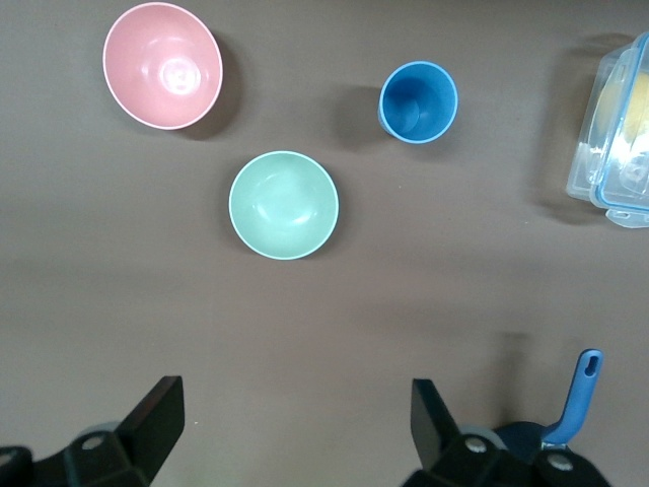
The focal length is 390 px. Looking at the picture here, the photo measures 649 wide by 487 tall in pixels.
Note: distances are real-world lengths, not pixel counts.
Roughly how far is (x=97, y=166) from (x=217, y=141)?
0.539 ft

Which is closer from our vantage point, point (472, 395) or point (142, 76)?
point (142, 76)

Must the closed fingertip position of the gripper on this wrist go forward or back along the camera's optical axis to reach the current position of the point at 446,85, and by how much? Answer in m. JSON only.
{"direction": "forward", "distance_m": 0.258}

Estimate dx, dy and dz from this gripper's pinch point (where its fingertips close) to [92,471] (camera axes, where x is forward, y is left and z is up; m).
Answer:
(-0.069, 0.046, 0.005)

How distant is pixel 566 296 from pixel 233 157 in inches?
20.52

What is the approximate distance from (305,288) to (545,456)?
1.555 ft

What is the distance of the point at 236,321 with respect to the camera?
0.575 m

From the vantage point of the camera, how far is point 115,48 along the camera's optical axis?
17.46 inches

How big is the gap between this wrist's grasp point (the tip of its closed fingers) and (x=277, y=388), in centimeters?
47.1

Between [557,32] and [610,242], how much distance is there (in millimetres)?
300

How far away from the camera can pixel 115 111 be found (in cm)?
50.4

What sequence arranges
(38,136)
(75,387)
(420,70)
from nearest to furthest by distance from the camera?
1. (420,70)
2. (38,136)
3. (75,387)

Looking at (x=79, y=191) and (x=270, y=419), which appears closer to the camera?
(x=79, y=191)

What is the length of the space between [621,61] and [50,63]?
69.7cm

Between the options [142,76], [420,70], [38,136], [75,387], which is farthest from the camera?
[75,387]

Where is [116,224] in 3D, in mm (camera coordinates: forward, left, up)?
(537, 290, 28)

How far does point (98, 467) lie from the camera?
9.6 cm

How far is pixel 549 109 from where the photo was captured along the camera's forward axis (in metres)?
0.518

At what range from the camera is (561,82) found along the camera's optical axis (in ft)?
1.675

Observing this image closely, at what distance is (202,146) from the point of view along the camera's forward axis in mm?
518

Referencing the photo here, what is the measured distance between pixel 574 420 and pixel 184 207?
1.974ft

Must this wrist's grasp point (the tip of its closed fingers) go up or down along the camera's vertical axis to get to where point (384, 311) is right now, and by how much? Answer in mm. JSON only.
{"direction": "down", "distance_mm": 39}

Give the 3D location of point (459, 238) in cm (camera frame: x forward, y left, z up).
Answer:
(55.5, -18.8, 0.9)

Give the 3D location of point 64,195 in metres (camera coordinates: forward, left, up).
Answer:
(0.526, 0.355, 0.067)

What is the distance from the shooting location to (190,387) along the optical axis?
1.961 feet

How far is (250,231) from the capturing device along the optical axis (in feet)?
1.671
